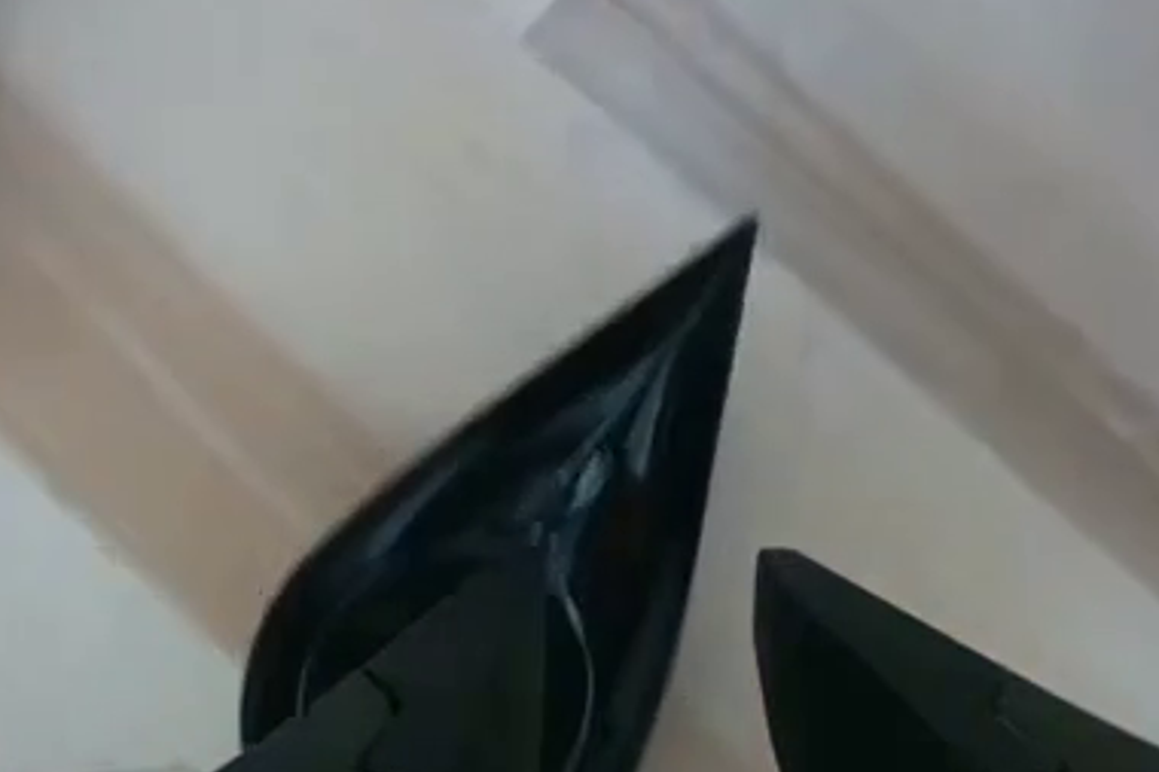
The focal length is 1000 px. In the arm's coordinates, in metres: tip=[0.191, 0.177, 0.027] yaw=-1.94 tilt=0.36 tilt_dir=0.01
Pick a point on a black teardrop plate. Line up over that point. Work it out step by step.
Black teardrop plate: pixel (550, 492)
Spot straight below the gripper: (654, 565)
Error right in the image ≈ -0.012 m
Error up in the image ≈ 0.008 m
Image right, in the arm's axes = (cos(yaw), sin(yaw)) = (cos(-1.94), sin(-1.94)) = (-0.361, -0.933)
Image up, in the arm's axes = (-sin(yaw), cos(yaw)) = (0.933, -0.361)
Move = error right × image right + error up × image up = -0.012 × (-0.361, -0.933) + 0.008 × (0.933, -0.361) = (0.012, 0.008) m
Target = tip + move = (0.191, 0.177) + (0.012, 0.008) = (0.203, 0.185) m
Distance to move = √(0.012² + 0.008²) = 0.014 m
Lined up already (within 0.02 m)? 0.014 < 0.02, so yes
